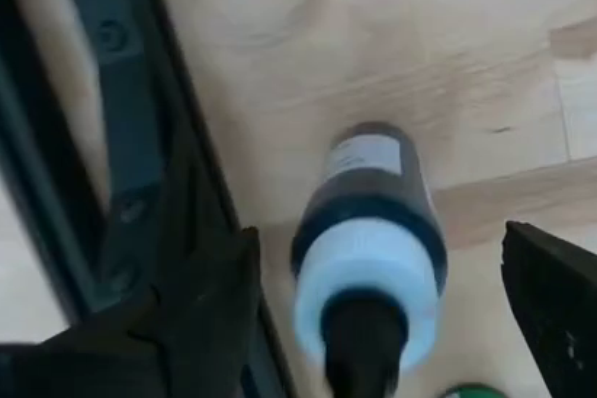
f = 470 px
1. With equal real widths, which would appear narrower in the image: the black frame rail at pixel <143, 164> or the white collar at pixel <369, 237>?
The black frame rail
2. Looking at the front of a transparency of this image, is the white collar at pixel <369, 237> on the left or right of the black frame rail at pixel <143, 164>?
Right
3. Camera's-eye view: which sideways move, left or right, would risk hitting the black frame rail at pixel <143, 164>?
Left
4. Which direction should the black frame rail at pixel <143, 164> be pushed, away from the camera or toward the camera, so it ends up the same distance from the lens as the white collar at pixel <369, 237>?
Toward the camera
